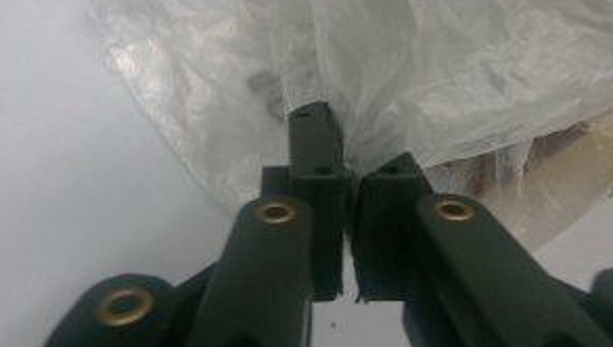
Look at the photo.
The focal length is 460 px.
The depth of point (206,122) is 16 cm.
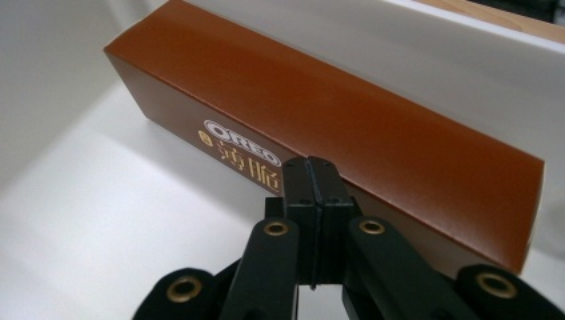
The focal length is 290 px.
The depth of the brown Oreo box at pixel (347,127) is 12 cm.
